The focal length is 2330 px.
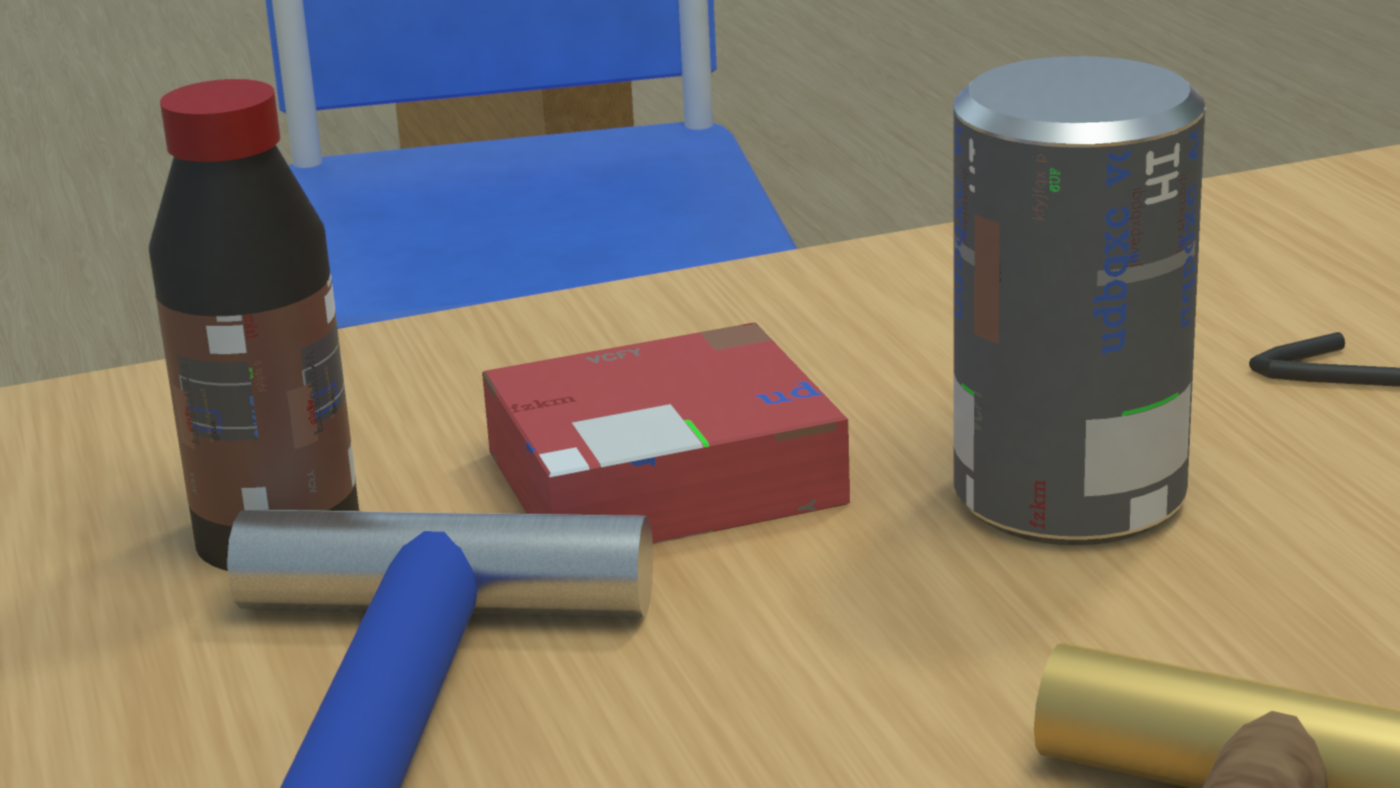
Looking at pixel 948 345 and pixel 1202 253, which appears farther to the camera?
pixel 1202 253

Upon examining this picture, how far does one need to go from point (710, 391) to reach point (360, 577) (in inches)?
4.84

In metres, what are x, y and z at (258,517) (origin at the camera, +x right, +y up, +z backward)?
(-0.118, -0.033, -0.625)

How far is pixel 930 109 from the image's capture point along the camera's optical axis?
3746 millimetres

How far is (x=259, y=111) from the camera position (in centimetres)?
61.0

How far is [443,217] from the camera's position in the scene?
2.080 m

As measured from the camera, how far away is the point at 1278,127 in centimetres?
358.8

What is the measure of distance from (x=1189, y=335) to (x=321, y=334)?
0.235m

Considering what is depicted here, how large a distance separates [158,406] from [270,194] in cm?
16.3

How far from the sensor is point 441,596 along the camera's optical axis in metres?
0.589

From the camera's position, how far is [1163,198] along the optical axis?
0.603 meters

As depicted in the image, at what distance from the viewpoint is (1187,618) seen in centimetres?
60.6

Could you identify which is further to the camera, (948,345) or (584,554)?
(948,345)

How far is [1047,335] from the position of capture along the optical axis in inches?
24.21

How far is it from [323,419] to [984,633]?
18.9 cm

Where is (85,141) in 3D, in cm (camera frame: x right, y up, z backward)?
(-100.0, 41.1, -380.0)

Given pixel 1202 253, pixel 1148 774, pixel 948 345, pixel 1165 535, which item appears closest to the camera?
pixel 1148 774
